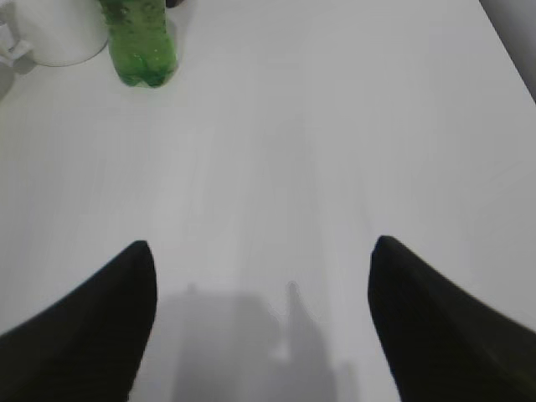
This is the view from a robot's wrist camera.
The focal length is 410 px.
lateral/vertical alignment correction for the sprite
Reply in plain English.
To line the gripper up with the sprite, it should move 93mm to the left and 42mm up.
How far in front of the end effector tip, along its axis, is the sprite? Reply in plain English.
The sprite lies ahead of the gripper tips, along the gripper axis, by 235mm.
